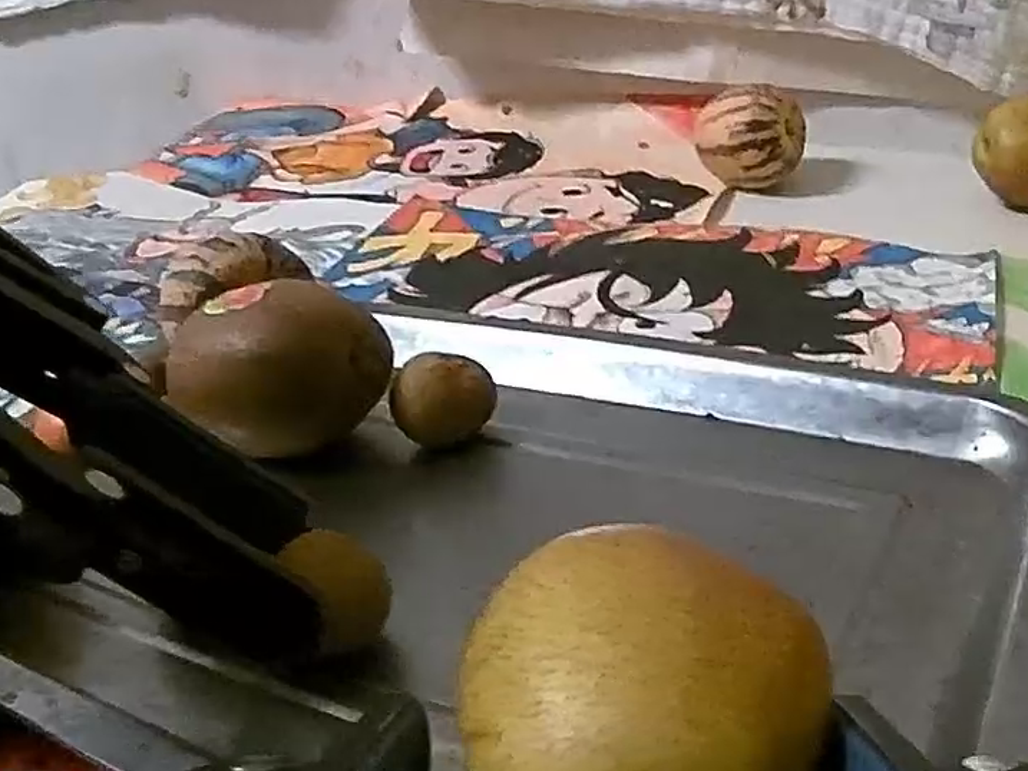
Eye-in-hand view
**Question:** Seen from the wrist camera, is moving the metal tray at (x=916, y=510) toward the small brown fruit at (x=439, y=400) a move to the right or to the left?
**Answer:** Left.

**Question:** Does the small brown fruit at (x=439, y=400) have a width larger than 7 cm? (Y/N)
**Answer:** N.

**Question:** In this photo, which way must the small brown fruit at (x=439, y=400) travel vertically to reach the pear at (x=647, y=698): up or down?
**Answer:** Down.

